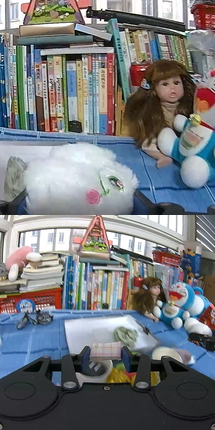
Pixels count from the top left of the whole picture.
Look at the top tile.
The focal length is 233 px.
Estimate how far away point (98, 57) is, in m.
0.608
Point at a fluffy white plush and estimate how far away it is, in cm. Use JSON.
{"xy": [77, 180], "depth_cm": 12.6}
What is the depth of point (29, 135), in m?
0.640
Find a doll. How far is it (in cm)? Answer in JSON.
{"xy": [162, 103], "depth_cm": 51.7}
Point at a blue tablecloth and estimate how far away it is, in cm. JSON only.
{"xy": [162, 187], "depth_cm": 39.5}
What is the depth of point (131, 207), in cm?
12.2
